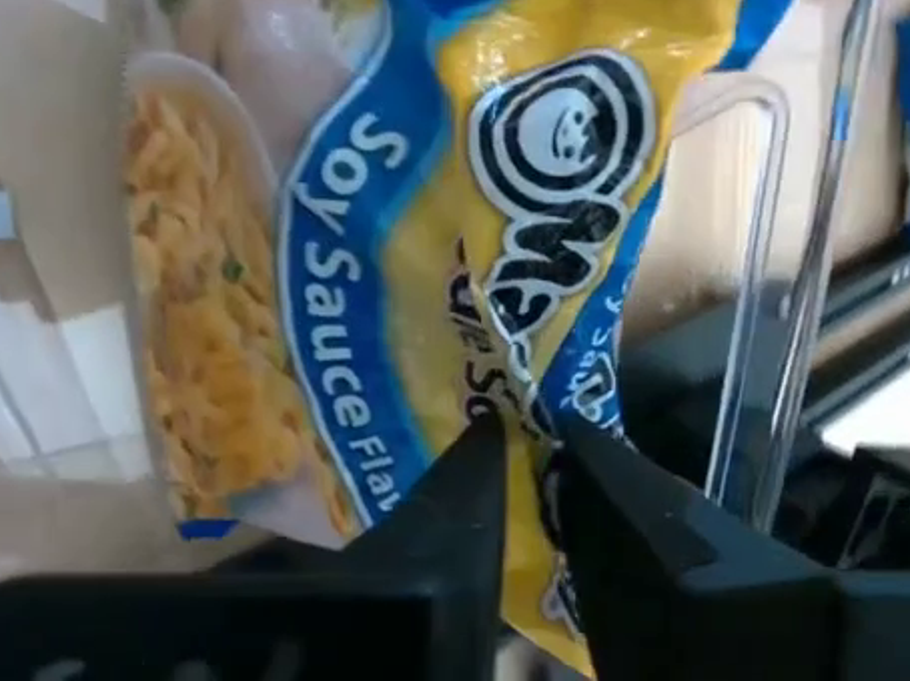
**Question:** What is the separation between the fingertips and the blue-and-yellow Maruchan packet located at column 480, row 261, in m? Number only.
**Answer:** 0.036

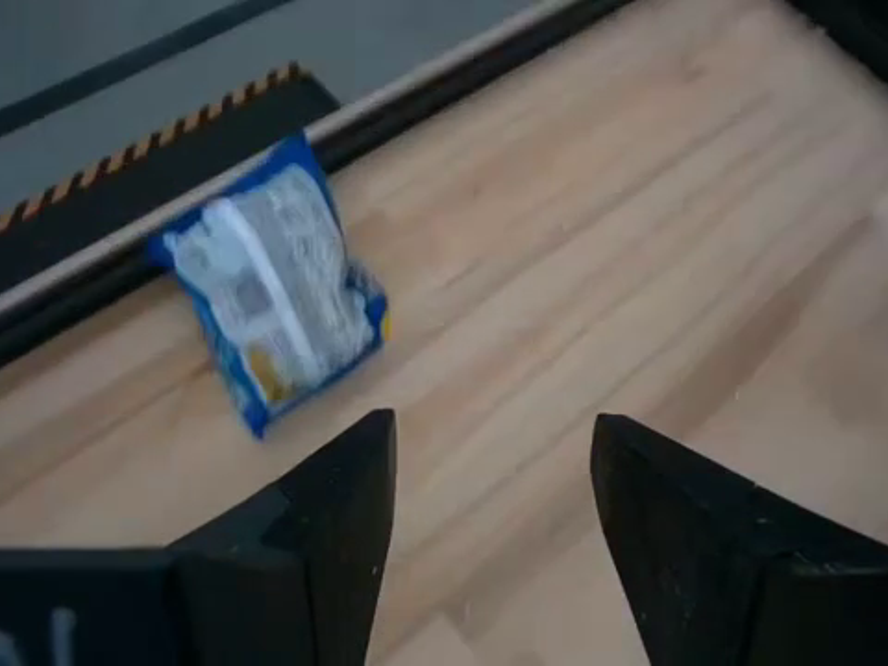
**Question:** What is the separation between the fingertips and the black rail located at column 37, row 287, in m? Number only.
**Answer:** 0.327

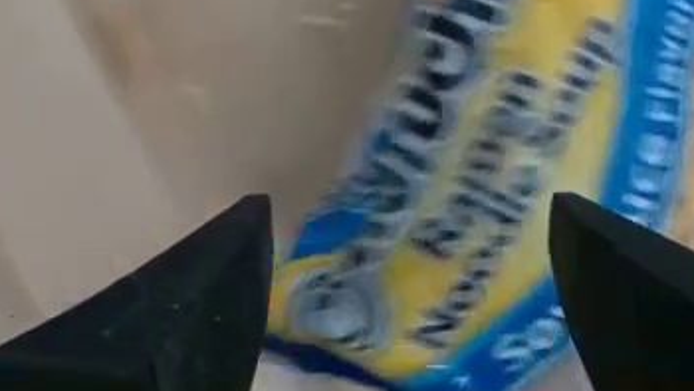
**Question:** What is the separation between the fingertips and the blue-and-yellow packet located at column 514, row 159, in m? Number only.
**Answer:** 0.026

